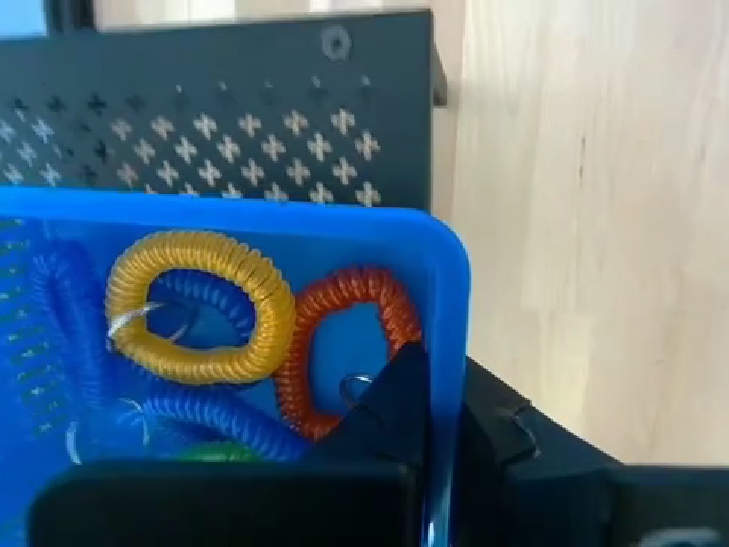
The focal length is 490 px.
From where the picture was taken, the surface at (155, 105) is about 17 cm away.
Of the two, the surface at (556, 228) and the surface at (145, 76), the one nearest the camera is the surface at (145, 76).
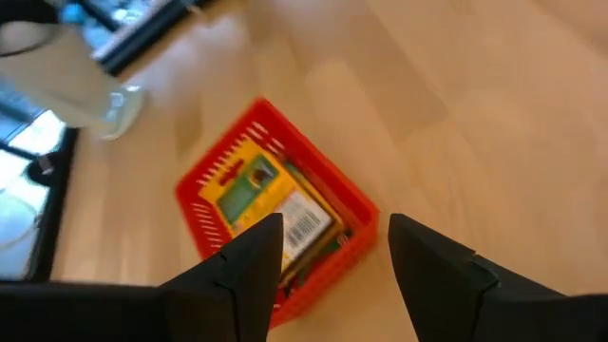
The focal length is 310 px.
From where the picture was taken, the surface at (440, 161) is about 23 cm away.
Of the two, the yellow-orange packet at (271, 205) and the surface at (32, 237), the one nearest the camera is the yellow-orange packet at (271, 205).
